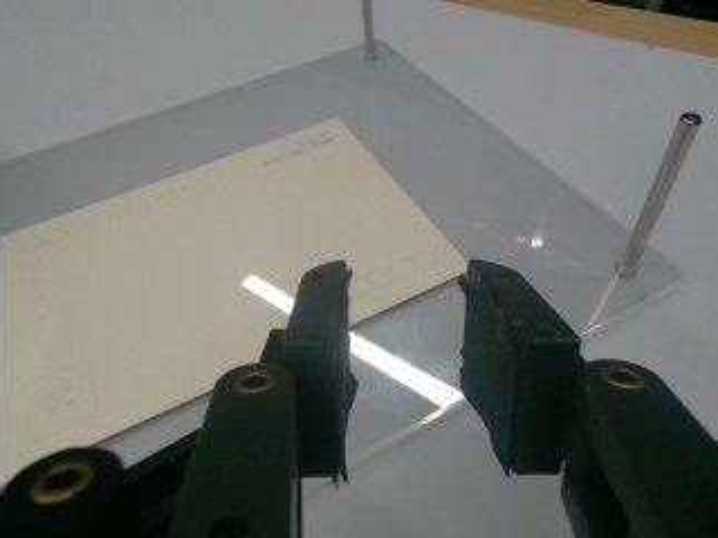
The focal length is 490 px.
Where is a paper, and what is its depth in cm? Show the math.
Pixel: (133, 319)
Edges: (0, 360), (400, 188)
Size in the image = √((400 - 0)² + (360 - 188)²) = 435 px
Real size ≈ 18.6 cm
Depth = focal length · real size / size in the image = 490 · 18.6 / 435 = 21.0 cm
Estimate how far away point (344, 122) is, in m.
0.282
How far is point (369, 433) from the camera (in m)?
0.163
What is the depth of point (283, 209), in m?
0.237
